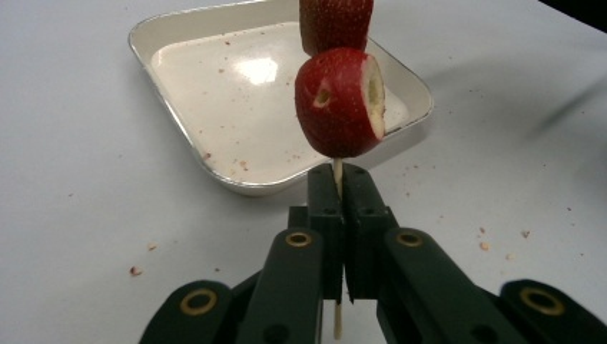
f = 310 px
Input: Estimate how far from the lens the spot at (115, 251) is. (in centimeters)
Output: Approx. 12.5 centimetres.
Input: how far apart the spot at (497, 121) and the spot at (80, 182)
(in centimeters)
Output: Approx. 25.7 centimetres.
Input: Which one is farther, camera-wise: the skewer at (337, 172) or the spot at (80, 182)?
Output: The spot at (80, 182).
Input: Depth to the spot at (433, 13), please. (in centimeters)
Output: Approx. 31.6 centimetres.
